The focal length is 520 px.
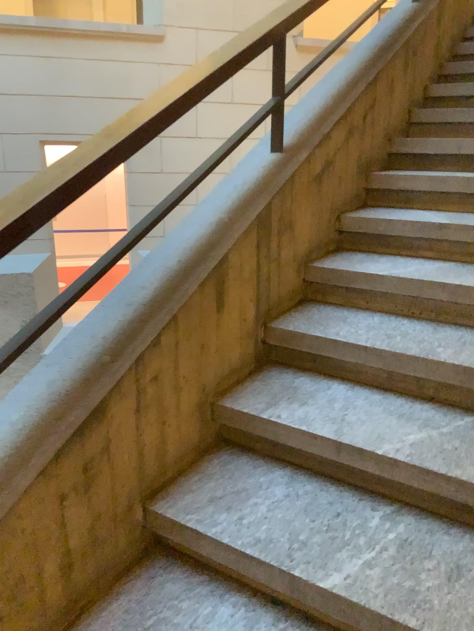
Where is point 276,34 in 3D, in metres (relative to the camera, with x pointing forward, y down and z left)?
(1.71, -0.89, -0.13)

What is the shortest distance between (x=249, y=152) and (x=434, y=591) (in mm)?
1498

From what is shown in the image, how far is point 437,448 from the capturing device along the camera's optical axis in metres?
1.33

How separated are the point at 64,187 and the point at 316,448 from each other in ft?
3.02

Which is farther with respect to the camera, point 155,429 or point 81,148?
point 155,429

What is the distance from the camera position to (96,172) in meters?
1.15

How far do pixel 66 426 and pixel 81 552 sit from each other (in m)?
0.31

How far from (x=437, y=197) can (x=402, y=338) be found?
0.93 metres

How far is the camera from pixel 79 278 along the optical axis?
124 cm

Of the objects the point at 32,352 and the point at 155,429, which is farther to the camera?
the point at 155,429

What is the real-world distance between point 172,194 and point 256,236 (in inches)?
12.9

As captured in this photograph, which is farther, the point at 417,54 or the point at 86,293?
the point at 417,54

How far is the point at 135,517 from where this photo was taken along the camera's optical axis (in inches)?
53.1

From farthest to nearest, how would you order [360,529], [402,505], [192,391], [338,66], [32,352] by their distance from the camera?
[338,66]
[192,391]
[402,505]
[360,529]
[32,352]

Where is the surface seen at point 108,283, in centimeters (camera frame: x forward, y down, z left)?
(138, -7, 34)

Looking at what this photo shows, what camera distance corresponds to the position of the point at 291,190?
1827 mm

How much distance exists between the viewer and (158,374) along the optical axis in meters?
1.34

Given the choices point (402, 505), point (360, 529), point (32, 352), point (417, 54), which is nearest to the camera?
point (32, 352)

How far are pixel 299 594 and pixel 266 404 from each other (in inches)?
20.6

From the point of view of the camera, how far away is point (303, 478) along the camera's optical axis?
1456mm

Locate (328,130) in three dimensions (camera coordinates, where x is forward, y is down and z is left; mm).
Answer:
(2066, -704, -365)

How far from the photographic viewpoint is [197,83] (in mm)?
1438

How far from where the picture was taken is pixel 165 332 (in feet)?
4.42
